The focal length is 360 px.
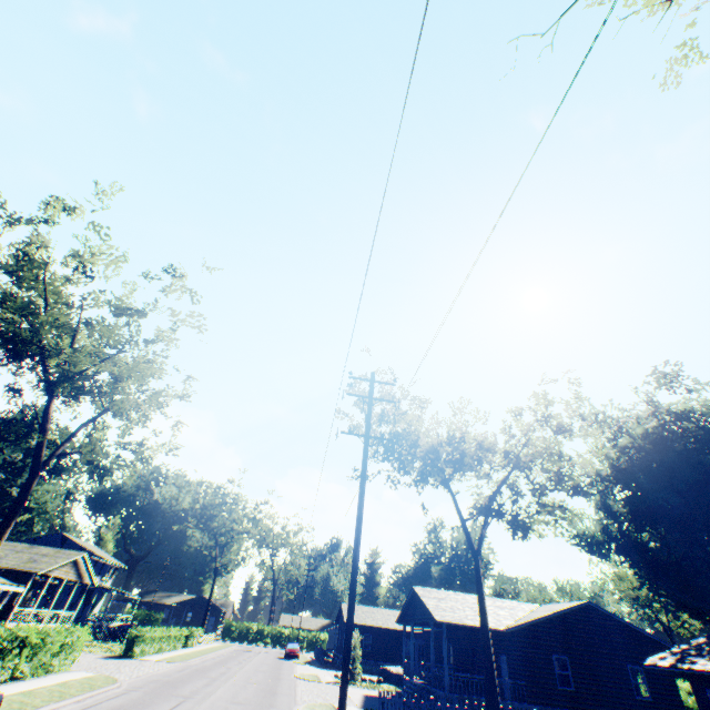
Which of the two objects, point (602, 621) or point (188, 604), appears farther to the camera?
point (188, 604)

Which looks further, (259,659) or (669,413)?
(259,659)

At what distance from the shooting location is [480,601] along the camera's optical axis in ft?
59.4

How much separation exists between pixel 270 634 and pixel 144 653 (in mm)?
49073

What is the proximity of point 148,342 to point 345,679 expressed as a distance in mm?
20705

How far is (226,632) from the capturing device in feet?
222

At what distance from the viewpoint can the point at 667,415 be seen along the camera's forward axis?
3612cm

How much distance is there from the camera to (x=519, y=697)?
71.4ft

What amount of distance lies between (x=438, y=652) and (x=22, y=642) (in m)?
33.5

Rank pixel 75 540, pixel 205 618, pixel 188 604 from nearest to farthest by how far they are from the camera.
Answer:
pixel 75 540
pixel 205 618
pixel 188 604

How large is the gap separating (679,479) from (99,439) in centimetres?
4493

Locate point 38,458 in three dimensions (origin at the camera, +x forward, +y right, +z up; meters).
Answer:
(20.23, -18.05, -5.91)

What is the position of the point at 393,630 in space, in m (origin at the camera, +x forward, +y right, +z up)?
(45.31, 4.89, -35.19)

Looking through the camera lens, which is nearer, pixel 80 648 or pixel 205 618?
pixel 80 648

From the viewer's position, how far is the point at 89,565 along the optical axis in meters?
35.4

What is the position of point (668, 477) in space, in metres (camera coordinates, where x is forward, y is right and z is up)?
(33.59, 29.66, -11.60)

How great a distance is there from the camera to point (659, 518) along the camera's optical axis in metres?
31.9

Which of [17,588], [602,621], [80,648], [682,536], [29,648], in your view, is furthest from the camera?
[682,536]

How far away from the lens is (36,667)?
16188 mm

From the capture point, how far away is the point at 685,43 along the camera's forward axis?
908 centimetres

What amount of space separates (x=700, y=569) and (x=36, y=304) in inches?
2165

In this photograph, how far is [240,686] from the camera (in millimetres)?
21641

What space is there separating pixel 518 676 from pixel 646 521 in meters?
20.5
